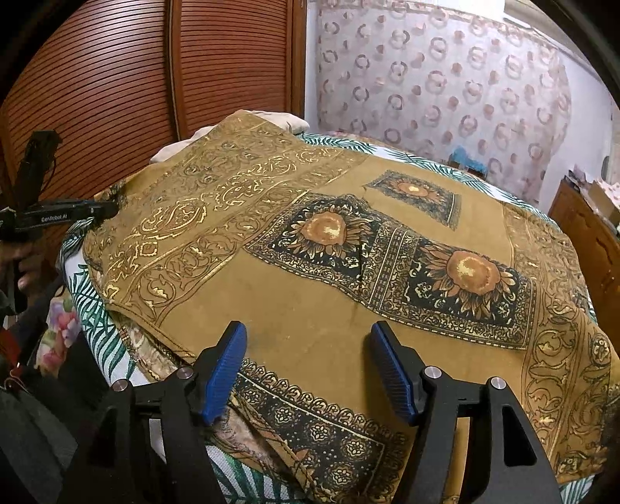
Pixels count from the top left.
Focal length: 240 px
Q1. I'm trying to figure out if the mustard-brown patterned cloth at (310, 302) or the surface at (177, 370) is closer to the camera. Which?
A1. the surface at (177, 370)

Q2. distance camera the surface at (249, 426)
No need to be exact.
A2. 8 cm

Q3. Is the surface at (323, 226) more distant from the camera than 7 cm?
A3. yes

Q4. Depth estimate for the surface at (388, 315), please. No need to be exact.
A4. 11 cm

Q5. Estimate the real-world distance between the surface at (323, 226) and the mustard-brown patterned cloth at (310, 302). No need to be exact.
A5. 6 cm

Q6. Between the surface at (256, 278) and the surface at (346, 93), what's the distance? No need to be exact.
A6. 223 cm

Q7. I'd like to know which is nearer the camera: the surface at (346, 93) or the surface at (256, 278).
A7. the surface at (256, 278)

